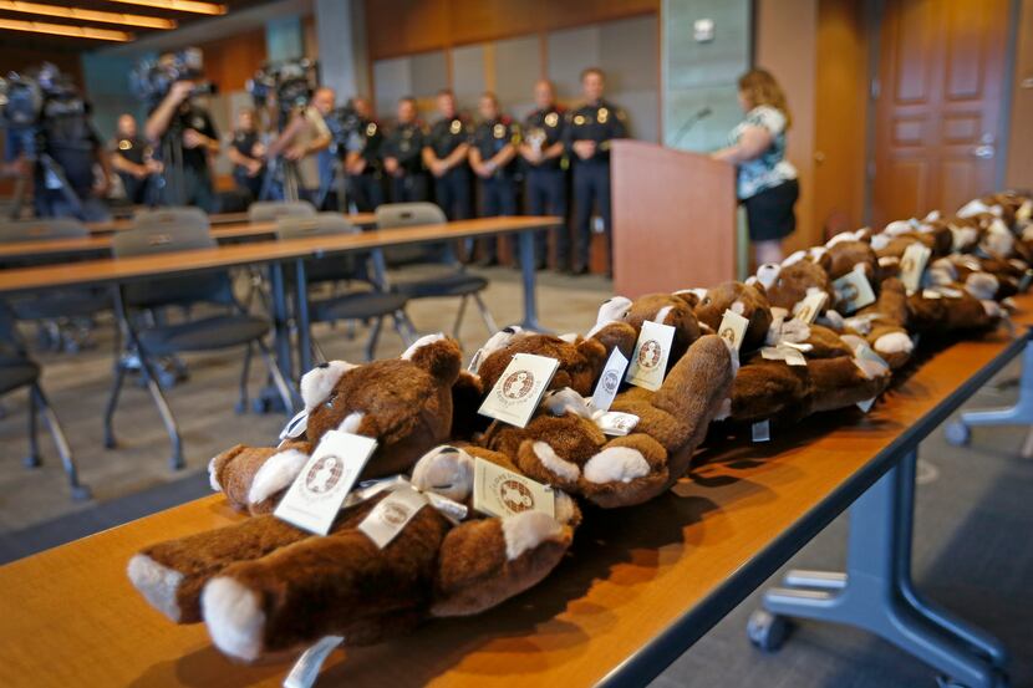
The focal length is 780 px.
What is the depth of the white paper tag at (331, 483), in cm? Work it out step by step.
Opposite edges: (351, 432), (298, 528)
Physical size ≈ 9.2 cm
Size in pixels = √((351 − 298)² + (528 − 432)²) = 110 px
Distance from the camera = focal length × physical size / size in pixels = 780 × 9.2 / 110 = 65.2 cm
